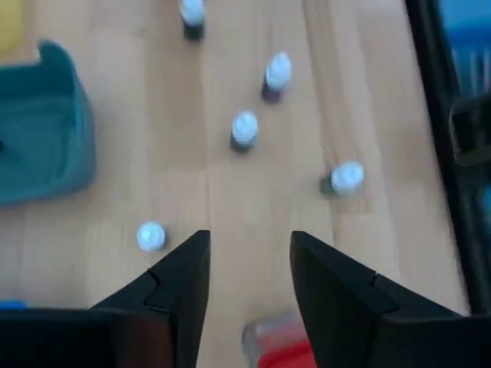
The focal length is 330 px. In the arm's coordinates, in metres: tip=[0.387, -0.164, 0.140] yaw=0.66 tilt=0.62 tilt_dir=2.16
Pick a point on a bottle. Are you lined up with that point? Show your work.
Bottle: pixel (278, 70)
Going straight down, the gripper lands at: (224, 264)
Offset right in the picture ≈ 0.037 m
Offset up in the picture ≈ 0.132 m
Picture right, in the arm's axes = (cos(yaw), sin(yaw)) = (cos(0.66), sin(0.66)) = (0.790, 0.613)
Picture up, in the arm's axes = (-sin(yaw), cos(yaw)) = (-0.613, 0.790)
Move = offset right * picture right + offset up * picture up = 0.037 * (0.790, 0.613) + 0.132 * (-0.613, 0.790) = (-0.052, 0.127) m
Goal = tip + move = (0.387, -0.164) + (-0.052, 0.127) = (0.335, -0.037) m
Length of the move = sqrt((-0.052)^2 + 0.127^2) = 0.137 m
Lined up (within 0.02 m)? 0.137 >= 0.02, so no
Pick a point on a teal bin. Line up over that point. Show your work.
Teal bin: pixel (24, 101)
Going straight down, the gripper lands at: (224, 264)
Offset right in the picture ≈ -0.161 m
Offset up in the picture ≈ 0.126 m
Picture right, in the arm's axes = (cos(yaw), sin(yaw)) = (cos(0.66), sin(0.66)) = (0.790, 0.613)
Picture up, in the arm's axes = (-sin(yaw), cos(yaw)) = (-0.613, 0.790)
Move = offset right * picture right + offset up * picture up = -0.161 * (0.790, 0.613) + 0.126 * (-0.613, 0.790) = (-0.204, 0.001) m
Goal = tip + move = (0.387, -0.164) + (-0.204, 0.001) = (0.183, -0.163) m
Length of the move = sqrt((-0.204)^2 + 0.001^2) = 0.204 m
Lined up before moving (within 0.02 m)? 0.204 >= 0.02, so no
